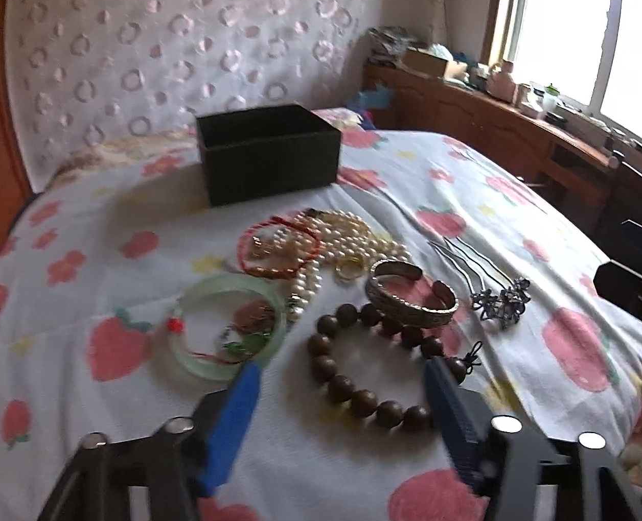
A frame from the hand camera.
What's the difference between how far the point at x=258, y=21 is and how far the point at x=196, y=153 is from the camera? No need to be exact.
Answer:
Approximately 116 cm
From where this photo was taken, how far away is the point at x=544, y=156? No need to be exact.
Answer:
Approximately 104 cm
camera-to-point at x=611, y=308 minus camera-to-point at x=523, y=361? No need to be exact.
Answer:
Approximately 4 cm
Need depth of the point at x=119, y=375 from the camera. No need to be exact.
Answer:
Approximately 15 cm
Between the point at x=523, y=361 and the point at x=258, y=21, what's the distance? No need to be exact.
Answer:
Approximately 217 cm
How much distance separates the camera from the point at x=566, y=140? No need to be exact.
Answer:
Approximately 92 cm
